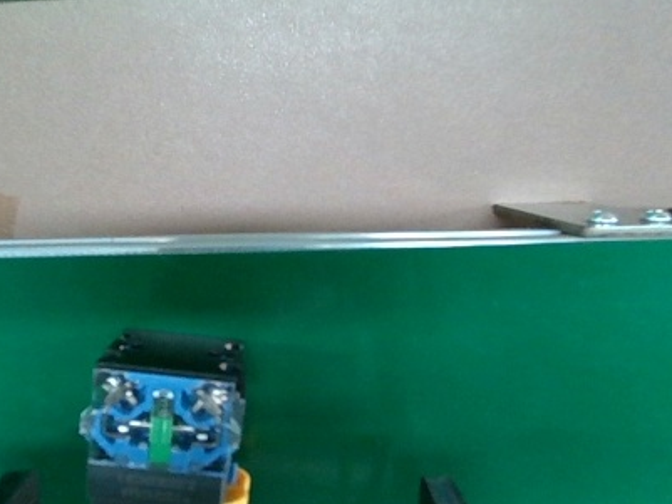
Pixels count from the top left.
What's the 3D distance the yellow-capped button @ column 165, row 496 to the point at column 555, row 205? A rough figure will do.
Around 17 cm.
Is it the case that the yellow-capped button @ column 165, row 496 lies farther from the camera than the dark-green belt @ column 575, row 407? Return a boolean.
false
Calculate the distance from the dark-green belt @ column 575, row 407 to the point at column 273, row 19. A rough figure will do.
Just about 16 cm.
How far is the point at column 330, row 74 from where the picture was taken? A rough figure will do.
23 cm, roughly.
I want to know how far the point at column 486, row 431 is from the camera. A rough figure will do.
Looks like 18 cm.
